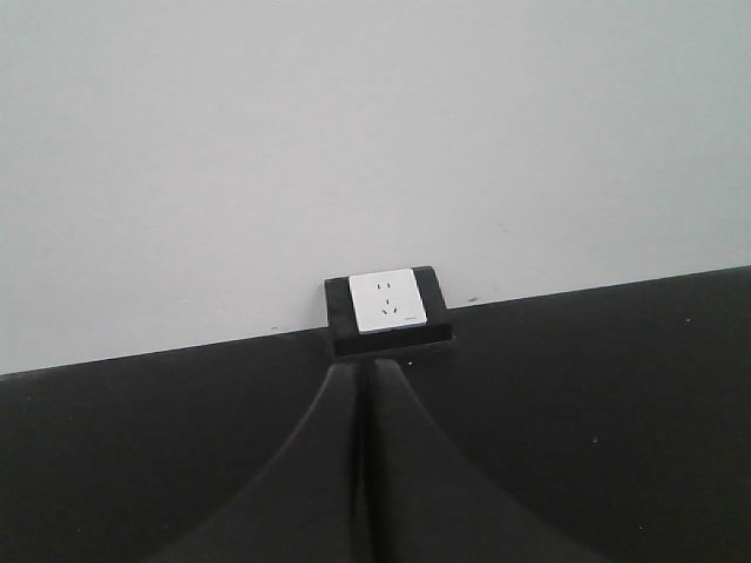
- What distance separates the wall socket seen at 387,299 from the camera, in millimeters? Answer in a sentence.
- The z-distance from the camera to the wall socket seen at 387,299 is 727 mm.
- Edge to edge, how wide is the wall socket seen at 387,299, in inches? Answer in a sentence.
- The wall socket seen at 387,299 is approximately 3.4 in in width.
